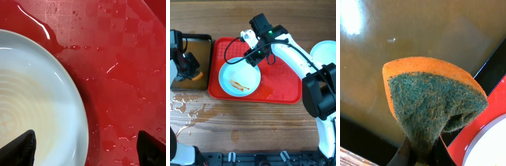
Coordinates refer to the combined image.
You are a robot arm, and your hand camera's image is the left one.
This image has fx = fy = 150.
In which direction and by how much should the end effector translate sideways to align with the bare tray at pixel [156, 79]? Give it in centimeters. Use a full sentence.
I need to move sideways to line up with the bare tray at pixel [156, 79], and the move is 6.4 cm right.
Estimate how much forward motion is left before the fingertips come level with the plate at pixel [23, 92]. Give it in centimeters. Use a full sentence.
The axial distance from the jaws to the plate at pixel [23, 92] is 6.3 cm.
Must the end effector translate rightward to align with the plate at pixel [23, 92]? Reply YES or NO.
NO.
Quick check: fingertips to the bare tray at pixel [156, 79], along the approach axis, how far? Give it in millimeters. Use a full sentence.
Depth-wise, along the approach, the bare tray at pixel [156, 79] lies in front of the fingers by 54 mm.
